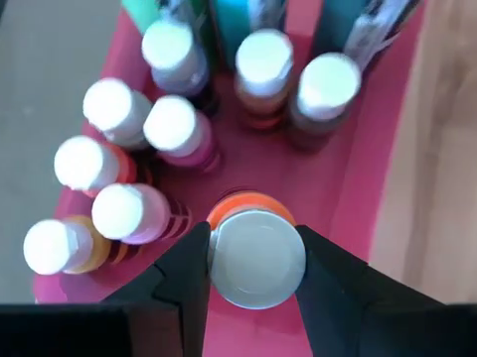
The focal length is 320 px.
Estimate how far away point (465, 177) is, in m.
0.234
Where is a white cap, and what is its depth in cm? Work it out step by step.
Location: (258, 267)
Endpoints: (251, 309), (267, 212)
Apparent span = √((267 - 251)² + (309 - 212)²) = 98 px
True span ≈ 2.7 cm
Distance = focal length × true span / apparent span = 320 × 2.7 / 98 = 8.8 cm
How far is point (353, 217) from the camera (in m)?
0.235
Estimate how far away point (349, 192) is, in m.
0.243
